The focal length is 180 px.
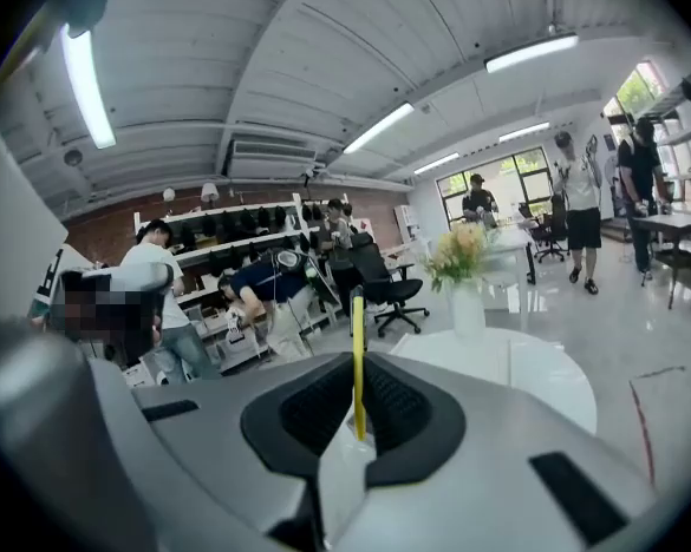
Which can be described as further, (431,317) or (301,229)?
(301,229)

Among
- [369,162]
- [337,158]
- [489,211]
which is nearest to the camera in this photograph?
[489,211]

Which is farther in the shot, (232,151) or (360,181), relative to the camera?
(360,181)

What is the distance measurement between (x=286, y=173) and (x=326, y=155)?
0.90 m

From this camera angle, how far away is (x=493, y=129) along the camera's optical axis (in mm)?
2211

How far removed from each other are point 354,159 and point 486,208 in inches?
111.66

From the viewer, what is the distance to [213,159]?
2.08m

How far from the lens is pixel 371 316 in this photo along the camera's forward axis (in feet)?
7.95

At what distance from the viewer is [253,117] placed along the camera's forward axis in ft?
5.28

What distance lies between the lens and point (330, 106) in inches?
70.35

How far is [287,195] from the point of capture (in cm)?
300.7

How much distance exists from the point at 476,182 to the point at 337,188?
2909 millimetres

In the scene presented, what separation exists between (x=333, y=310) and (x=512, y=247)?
93.96 inches

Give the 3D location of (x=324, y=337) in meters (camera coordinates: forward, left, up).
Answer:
(2.293, 0.285, -0.824)

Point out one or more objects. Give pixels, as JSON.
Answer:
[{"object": "knife", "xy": [357, 366]}]

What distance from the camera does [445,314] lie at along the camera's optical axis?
6.191 ft

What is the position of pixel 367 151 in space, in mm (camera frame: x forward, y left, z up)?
(3199, -444, 2609)

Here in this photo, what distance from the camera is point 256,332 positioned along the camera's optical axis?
200.9 centimetres
